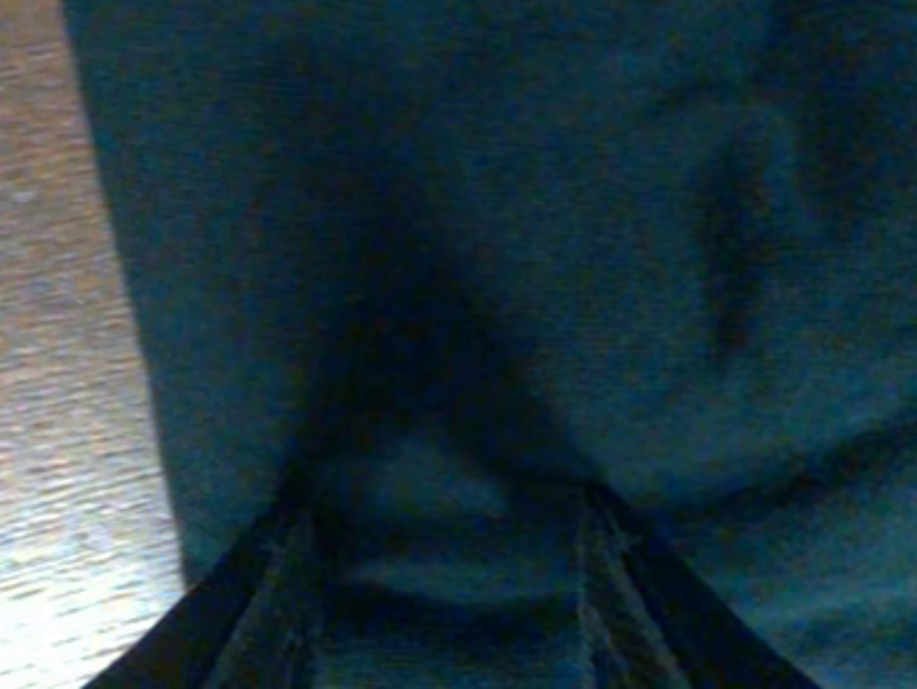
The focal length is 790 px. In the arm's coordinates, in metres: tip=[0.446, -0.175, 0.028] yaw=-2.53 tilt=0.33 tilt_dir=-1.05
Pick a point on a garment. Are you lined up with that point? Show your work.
Garment: at (665, 169)
Where the gripper would land: (444, 485)
Gap right in the picture: about 0.030 m
Gap up in the picture: about 0.044 m
Picture right, in the arm's axes = (cos(yaw), sin(yaw)) = (cos(-2.53), sin(-2.53)) = (-0.819, -0.574)
Picture up, in the arm's axes = (-sin(yaw), cos(yaw)) = (0.574, -0.819)
Move = gap right * picture right + gap up * picture up = 0.030 * (-0.819, -0.574) + 0.044 * (0.574, -0.819) = (0.001, -0.053) m
Target = tip + move = (0.446, -0.175) + (0.001, -0.053) = (0.447, -0.228) m
Distance to move = sqrt(0.001^2 + (-0.053)^2) = 0.053 m
Lined up (within 0.02 m)? 0.053 >= 0.02, so no
